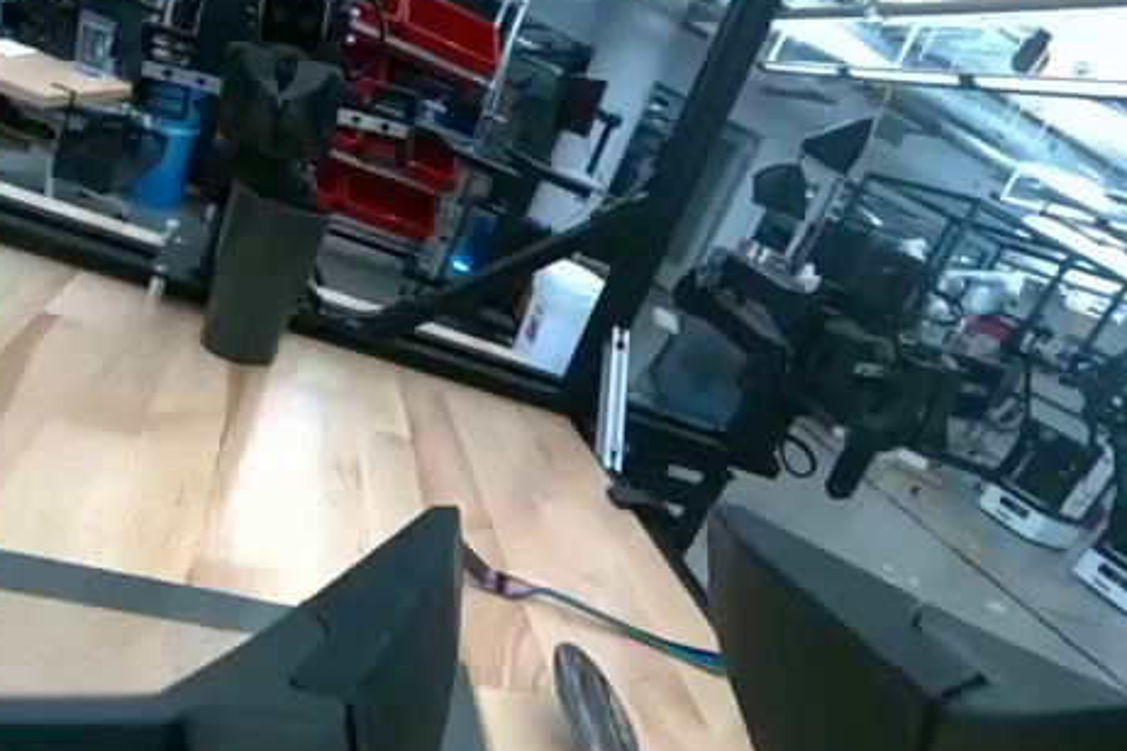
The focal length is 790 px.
| sensor-to-fork distance | 47.3 cm. |
| more remote of the spoon and the dark cylinder located at (271, 232) | The dark cylinder. |
| Distance (the fork located at (493, 581), the dark cylinder located at (271, 232)) | 31.2 cm. |
| true width of the dark cylinder located at (271, 232) | 6.5 cm. |
| the dark cylinder located at (271, 232) longest visible dimension | 12.6 cm. |
